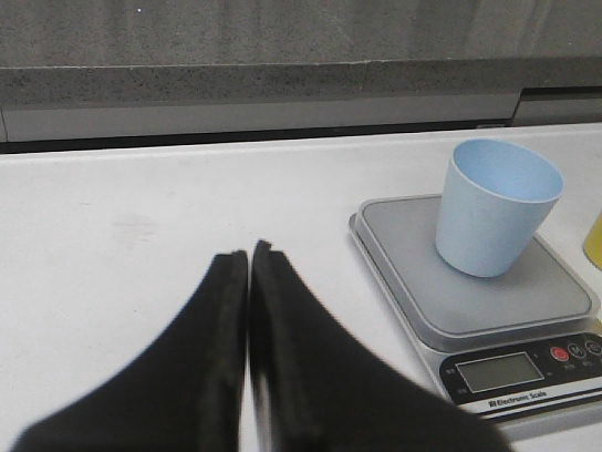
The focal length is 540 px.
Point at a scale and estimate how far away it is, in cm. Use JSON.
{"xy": [507, 343], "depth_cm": 38.1}
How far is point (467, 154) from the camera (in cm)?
40.8
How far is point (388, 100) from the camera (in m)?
0.631
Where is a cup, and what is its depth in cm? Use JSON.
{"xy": [480, 246], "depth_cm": 38.7}
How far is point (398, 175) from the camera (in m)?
0.576
